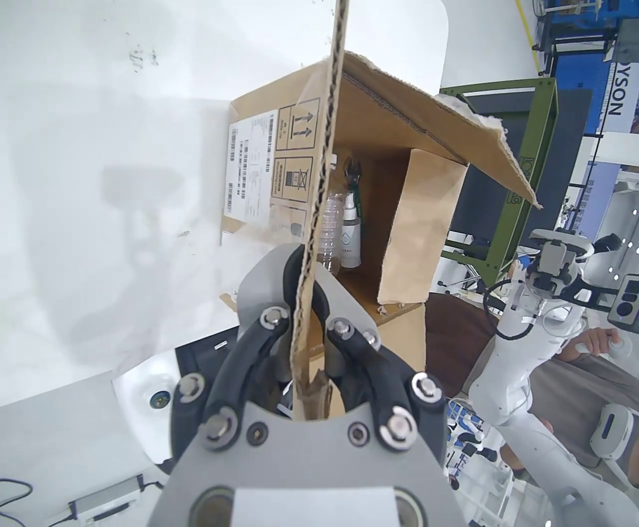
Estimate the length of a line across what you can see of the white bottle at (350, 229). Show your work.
Physical size ~ 12.3 cm
Edge pixels: (350, 191), (350, 268)
Size in the image = 268 - 191 = 77 px
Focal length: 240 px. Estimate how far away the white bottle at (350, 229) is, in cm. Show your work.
Depth = focal length * physical size / size in the image = 240 * 12.3 / 77 = 38.3 cm
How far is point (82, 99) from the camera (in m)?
0.179
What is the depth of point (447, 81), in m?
1.715
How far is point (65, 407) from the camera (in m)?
0.697
